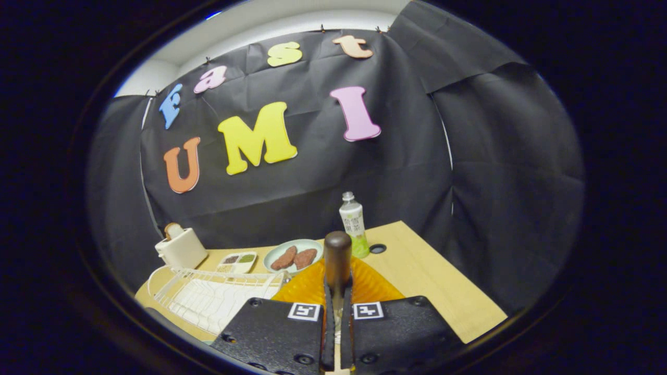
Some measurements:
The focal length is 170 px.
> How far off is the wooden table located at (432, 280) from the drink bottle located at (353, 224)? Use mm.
~252mm
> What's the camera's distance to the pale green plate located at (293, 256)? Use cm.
~49.1cm
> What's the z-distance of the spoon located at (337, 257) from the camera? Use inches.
~3.1in
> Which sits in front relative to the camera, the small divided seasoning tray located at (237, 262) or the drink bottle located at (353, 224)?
The drink bottle
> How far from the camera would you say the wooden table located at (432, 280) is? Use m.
~0.260m
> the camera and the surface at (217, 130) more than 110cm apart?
No
